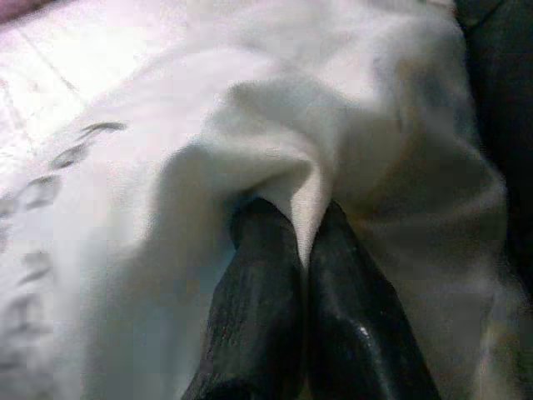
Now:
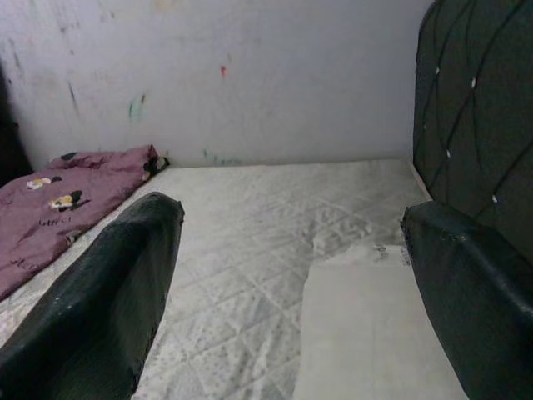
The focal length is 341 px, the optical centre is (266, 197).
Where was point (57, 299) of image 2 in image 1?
on the gripper
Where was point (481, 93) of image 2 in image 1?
out of view
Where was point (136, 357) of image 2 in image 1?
on the gripper
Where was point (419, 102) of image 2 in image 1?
out of view
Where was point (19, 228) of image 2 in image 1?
out of view
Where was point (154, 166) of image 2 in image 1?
out of view
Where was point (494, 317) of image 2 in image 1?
on the gripper
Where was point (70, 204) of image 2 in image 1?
out of view
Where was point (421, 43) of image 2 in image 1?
out of view
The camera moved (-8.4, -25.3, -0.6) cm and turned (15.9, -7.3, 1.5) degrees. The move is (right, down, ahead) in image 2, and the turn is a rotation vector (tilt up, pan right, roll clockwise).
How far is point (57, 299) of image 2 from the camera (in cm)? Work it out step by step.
In image 1: it moves with the camera, so can't triangulate
Depth: about 5.6 cm
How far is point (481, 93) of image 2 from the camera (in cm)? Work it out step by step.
In image 1: out of view, so can't triangulate
Depth: about 61.7 cm
